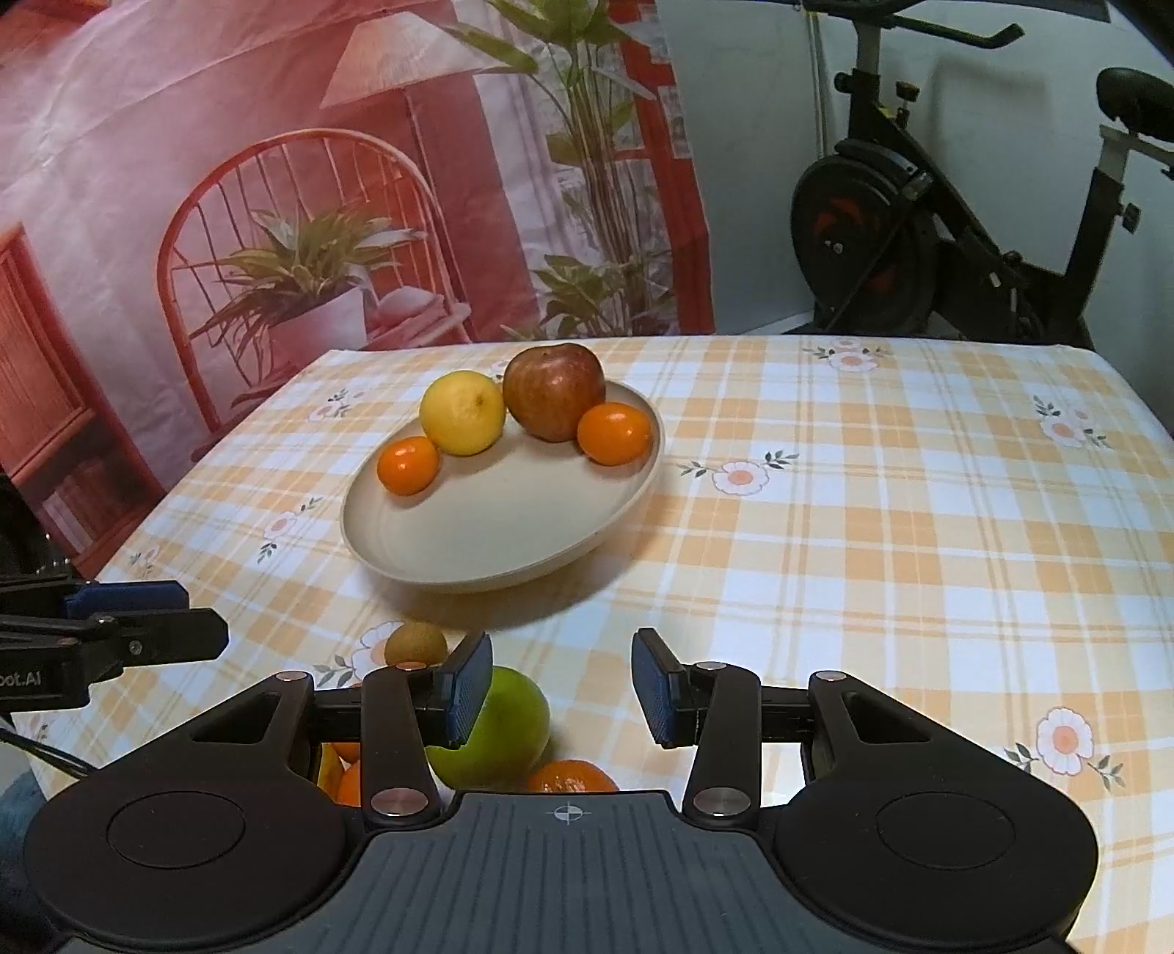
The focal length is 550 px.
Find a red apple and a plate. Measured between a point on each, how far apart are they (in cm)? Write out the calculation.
Red apple: pixel (552, 385), depth ≈ 32.0 cm
Plate: pixel (507, 514), depth ≈ 31.4 cm
Difference across the image ≈ 8.1 cm
Depth difference = 32.0 - 31.4 = 0.6 cm
Distance = √(difference across the image² + depth difference²) = √(8.1² + 0.6²) = 8.1 cm
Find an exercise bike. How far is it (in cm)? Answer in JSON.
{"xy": [890, 246], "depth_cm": 95.8}
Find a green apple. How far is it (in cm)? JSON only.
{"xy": [511, 730], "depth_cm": 17.4}
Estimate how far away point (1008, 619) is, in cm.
17.9
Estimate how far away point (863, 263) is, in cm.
105.5
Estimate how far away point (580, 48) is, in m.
0.64
